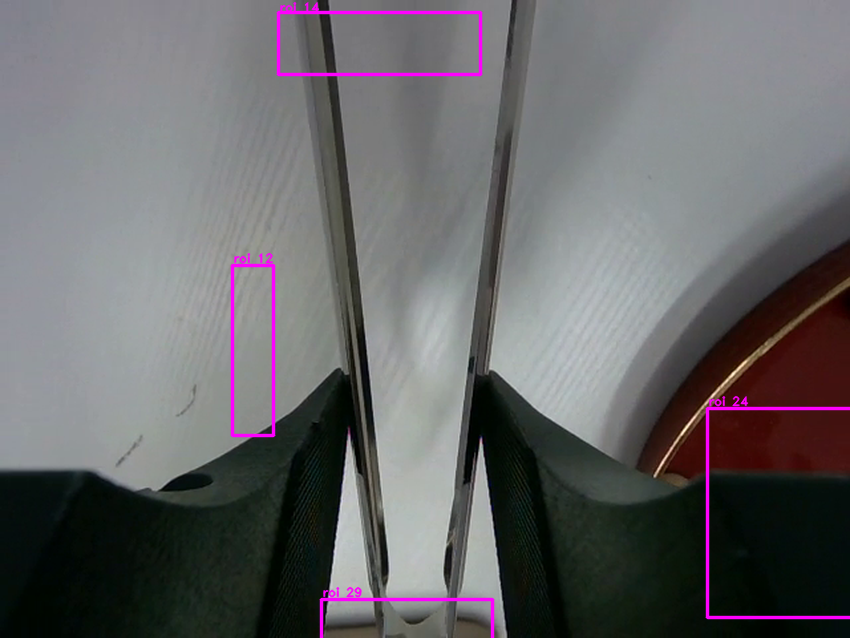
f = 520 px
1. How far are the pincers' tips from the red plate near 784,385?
roughly 14.5 cm
